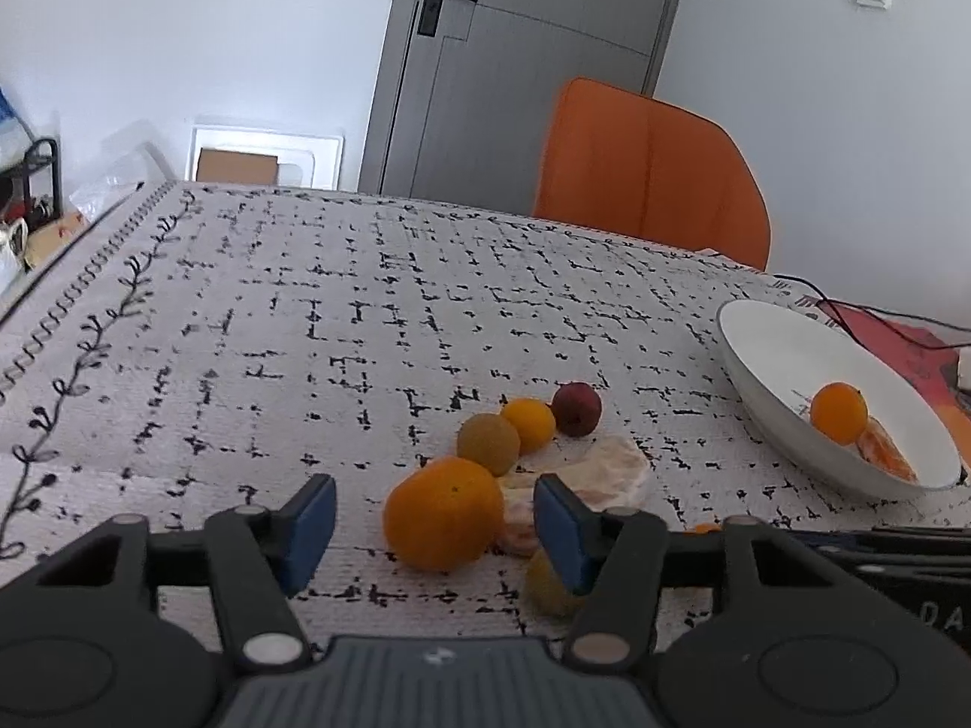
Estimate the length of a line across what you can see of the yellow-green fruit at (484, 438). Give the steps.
Physical size ≈ 2.5 cm
Edge pixels: (462, 426), (517, 457)
Apparent size = √((517 − 462)² + (457 − 426)²) = 63 px
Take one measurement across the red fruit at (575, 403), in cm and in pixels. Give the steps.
Physical size ≈ 2.5 cm
Edge pixels: (569, 383), (586, 435)
Apparent size = √((586 − 569)² + (435 − 383)²) = 55 px
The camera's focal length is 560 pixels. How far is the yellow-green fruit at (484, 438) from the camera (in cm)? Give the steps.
Depth = focal length × physical size / apparent size = 560 × 2.5 / 63 = 22.2 cm
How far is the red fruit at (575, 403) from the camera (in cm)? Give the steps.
Depth = focal length × physical size / apparent size = 560 × 2.5 / 55 = 25.5 cm
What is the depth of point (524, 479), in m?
0.205
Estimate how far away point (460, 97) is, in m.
1.550
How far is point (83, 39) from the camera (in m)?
1.231
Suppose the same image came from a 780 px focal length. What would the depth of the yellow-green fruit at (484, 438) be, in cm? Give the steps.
Depth = focal length × physical size / apparent size = 780 × 2.5 / 63 = 31.0 cm
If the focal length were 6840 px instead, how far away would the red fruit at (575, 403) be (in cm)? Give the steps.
Depth = focal length × physical size / apparent size = 6840 × 2.5 / 55 = 310.9 cm
